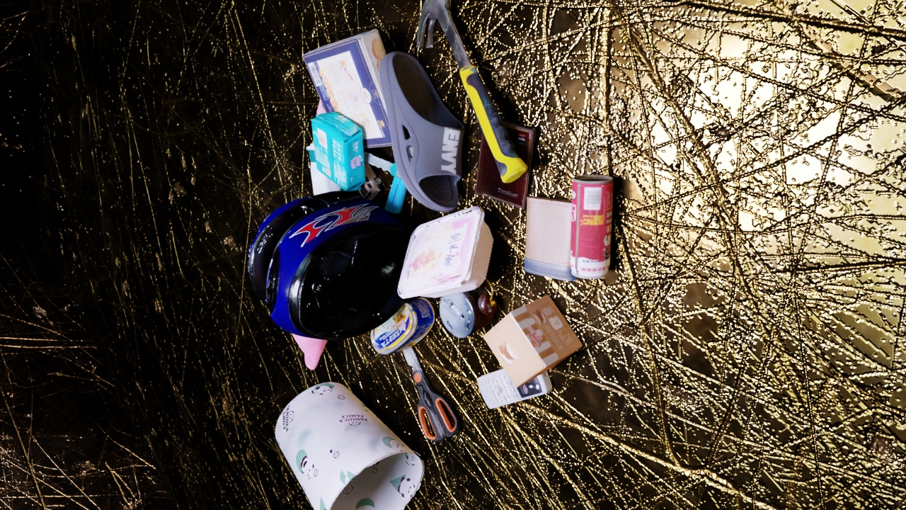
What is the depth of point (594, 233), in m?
0.845
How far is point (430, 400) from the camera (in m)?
1.222
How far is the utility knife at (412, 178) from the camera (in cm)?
111.5
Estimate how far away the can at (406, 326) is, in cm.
121.0
